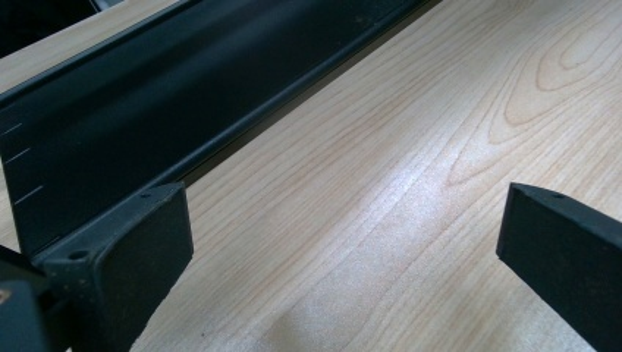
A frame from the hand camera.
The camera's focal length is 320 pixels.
Which of these is closer to the viewer: the point at (x=335, y=110) or the point at (x=151, y=294)?
a. the point at (x=335, y=110) b. the point at (x=151, y=294)
Answer: b.
Of the two, the point at (x=603, y=329) and the point at (x=445, y=204), which is closest to the camera?
a. the point at (x=603, y=329) b. the point at (x=445, y=204)
Answer: a.
Next: the point at (x=531, y=269) or the point at (x=308, y=200), which is closer to the camera?
a. the point at (x=531, y=269) b. the point at (x=308, y=200)
Answer: a.
What's the distance to the point at (x=319, y=132) from the camera position?
a. 0.55 meters b. 0.27 meters c. 0.39 meters d. 0.19 meters
Answer: d.
How far from the point at (x=151, y=294) is the point at (x=445, y=204)?
a. 0.07 meters b. 0.12 meters
Answer: b.
Can you measure the point at (x=603, y=329) to the point at (x=531, y=269), in meters? Round it.
Answer: 0.02 meters.
